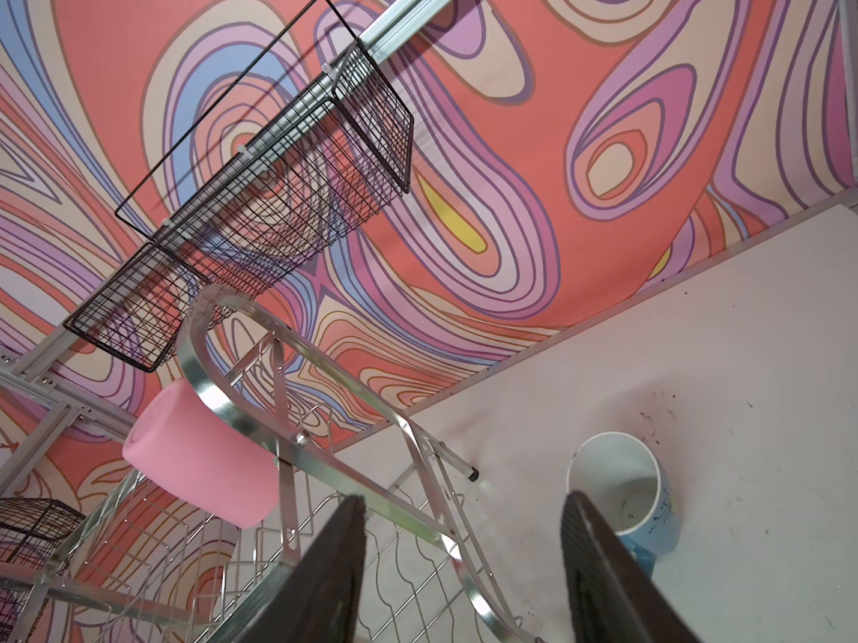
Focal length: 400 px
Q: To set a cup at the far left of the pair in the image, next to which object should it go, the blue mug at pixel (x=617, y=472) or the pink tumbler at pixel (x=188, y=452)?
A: the pink tumbler
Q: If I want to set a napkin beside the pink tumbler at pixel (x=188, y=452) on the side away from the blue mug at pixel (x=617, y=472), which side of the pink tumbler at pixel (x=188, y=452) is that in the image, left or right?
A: left
